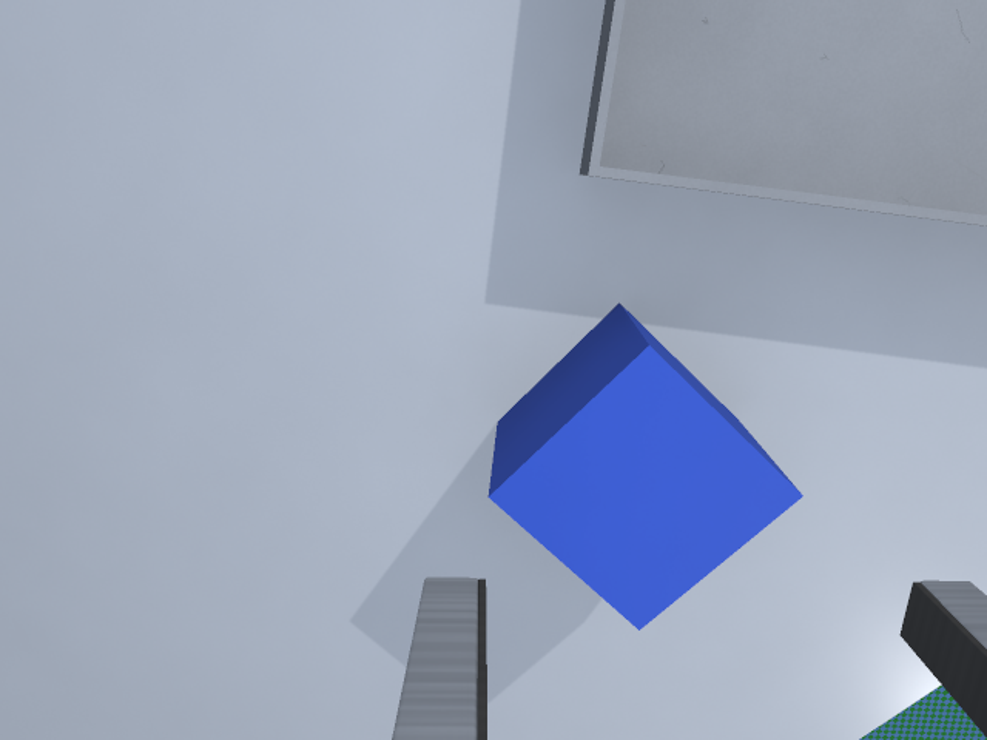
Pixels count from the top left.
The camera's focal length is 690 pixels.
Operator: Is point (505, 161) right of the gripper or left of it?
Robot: left
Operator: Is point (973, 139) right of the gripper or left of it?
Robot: right
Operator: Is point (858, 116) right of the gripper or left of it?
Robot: right
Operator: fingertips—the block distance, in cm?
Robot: approx. 3.2 centimeters
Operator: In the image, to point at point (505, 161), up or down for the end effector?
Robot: up
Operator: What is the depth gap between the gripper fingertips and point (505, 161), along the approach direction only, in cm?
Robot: approx. 8.0 centimeters
